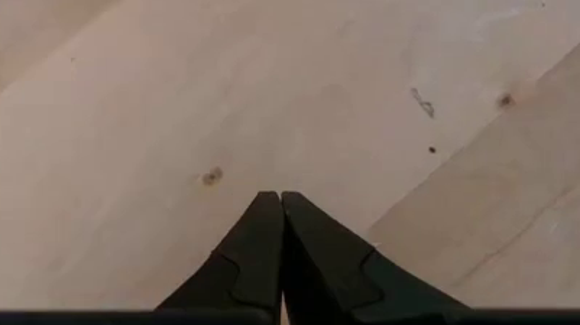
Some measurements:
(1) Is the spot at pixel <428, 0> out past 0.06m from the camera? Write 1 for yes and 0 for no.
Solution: 1
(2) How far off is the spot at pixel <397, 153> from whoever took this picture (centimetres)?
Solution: Around 13.3cm.
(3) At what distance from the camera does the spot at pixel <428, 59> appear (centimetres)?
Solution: Around 13.7cm.
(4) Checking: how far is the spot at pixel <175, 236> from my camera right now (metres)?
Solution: Around 0.123m.
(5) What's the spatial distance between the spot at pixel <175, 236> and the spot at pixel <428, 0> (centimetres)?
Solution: Around 9.8cm.
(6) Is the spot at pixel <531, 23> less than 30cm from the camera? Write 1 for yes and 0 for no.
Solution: 1
